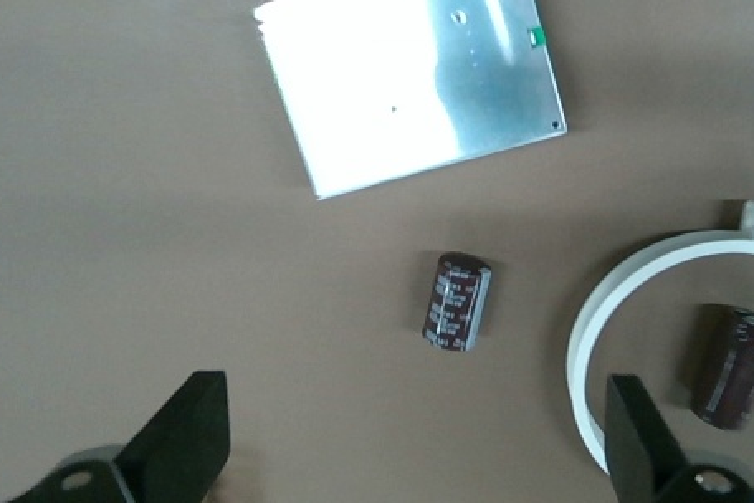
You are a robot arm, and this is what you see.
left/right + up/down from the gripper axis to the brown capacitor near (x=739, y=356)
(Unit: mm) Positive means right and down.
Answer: [+161, +55]
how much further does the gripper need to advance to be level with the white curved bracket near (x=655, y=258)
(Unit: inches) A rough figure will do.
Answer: 7
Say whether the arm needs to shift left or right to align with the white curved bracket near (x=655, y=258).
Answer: right
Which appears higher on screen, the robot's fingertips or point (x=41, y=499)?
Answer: the robot's fingertips
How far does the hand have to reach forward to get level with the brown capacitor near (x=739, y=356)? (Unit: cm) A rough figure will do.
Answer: 17
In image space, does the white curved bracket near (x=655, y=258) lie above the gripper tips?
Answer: yes
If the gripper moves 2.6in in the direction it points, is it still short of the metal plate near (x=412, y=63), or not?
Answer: yes
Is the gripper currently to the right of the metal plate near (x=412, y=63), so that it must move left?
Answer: yes
